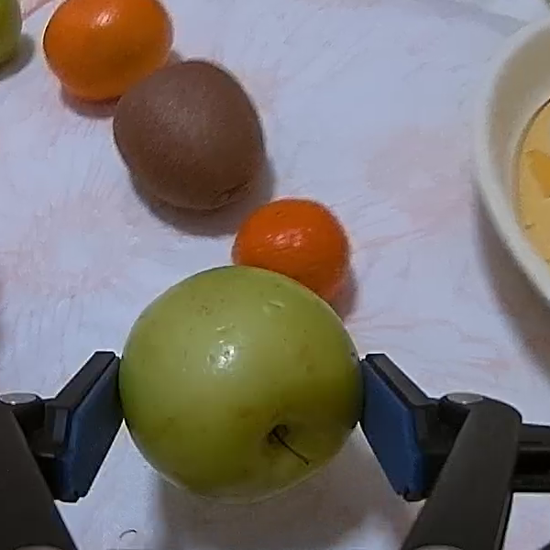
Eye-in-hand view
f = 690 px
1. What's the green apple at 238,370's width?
Around 4.6 cm across.
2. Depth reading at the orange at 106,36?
Approximately 28.2 cm.
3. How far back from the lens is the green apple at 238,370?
Roughly 11.9 cm from the viewpoint.
